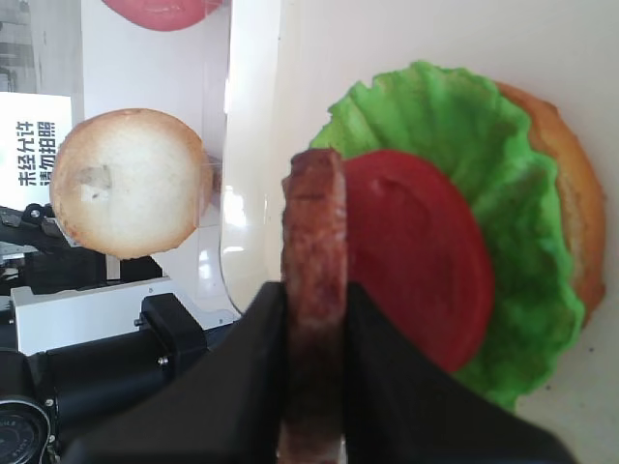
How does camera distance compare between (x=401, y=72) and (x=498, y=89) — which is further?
(x=401, y=72)

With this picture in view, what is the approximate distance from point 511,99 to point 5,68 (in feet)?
16.077

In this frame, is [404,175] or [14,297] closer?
[404,175]

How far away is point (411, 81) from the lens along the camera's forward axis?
0.497 ft

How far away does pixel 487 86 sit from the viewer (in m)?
0.132

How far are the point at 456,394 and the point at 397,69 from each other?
0.142m

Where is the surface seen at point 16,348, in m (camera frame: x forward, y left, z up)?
(0.801, 0.496, -0.222)

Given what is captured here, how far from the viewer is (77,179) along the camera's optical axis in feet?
0.883

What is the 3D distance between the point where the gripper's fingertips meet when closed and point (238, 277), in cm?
15.8

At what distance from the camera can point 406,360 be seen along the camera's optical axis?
0.081m

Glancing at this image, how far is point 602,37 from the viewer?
0.410ft

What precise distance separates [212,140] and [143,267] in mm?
1790

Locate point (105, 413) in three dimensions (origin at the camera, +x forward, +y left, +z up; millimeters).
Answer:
(378, 164, -157)

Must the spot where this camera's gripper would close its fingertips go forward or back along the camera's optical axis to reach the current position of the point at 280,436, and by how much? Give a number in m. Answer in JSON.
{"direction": "back", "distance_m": 0.018}

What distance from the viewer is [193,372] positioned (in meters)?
0.078

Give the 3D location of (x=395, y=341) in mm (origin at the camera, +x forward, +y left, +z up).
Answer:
(88, -15, -23)

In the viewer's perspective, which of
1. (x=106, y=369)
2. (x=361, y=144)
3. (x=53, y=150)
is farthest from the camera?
(x=53, y=150)

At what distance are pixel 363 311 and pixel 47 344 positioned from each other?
0.869 m

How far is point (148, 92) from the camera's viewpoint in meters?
0.423

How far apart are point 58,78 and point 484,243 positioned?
4420 millimetres

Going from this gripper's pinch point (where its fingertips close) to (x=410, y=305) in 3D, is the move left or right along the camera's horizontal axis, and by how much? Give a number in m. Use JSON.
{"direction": "right", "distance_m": 0.031}

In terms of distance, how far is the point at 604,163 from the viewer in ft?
0.417

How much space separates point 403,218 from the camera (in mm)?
146

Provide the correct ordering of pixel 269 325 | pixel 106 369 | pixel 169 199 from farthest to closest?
1. pixel 106 369
2. pixel 169 199
3. pixel 269 325

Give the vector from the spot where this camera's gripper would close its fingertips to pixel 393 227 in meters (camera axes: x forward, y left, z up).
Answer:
(0.027, -0.026, 0.022)

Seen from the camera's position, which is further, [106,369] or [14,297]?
[14,297]

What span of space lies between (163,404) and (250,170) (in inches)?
8.10
